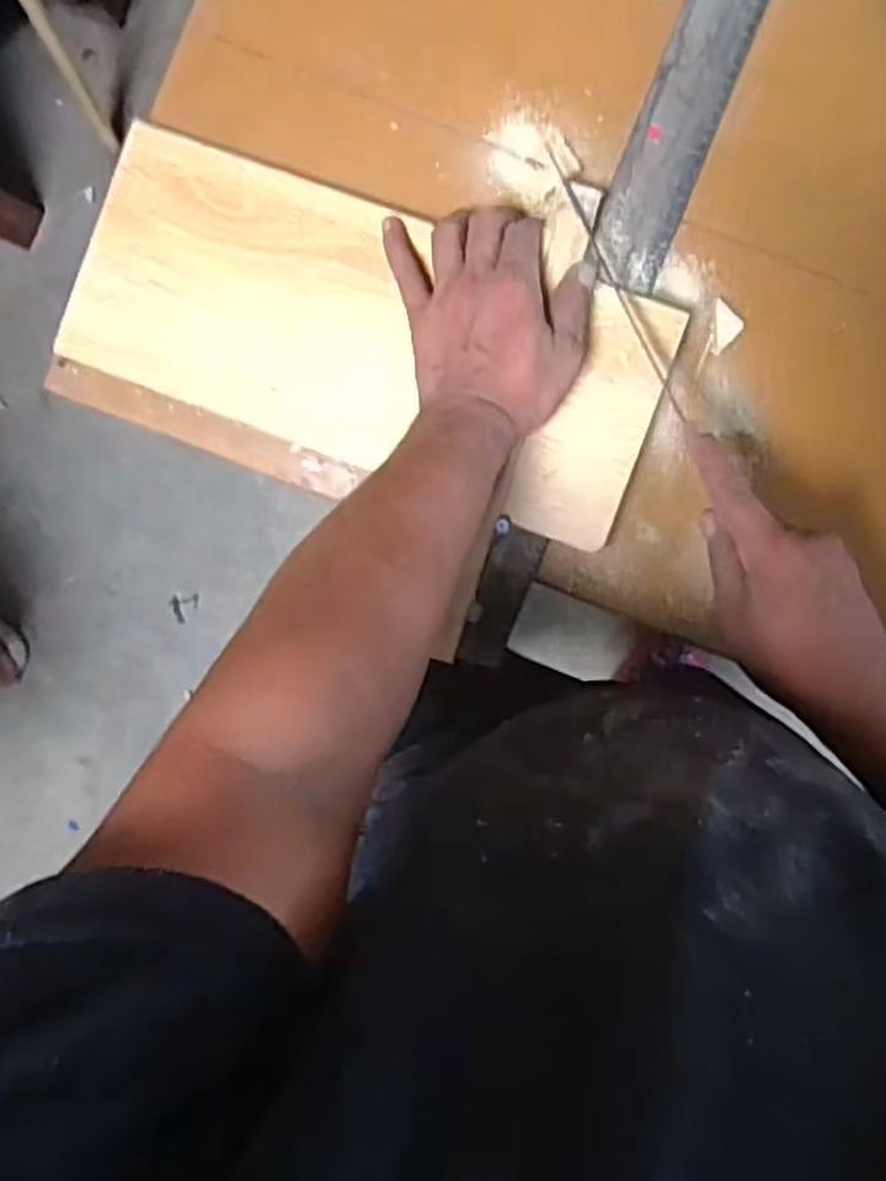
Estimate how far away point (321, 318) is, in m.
0.521
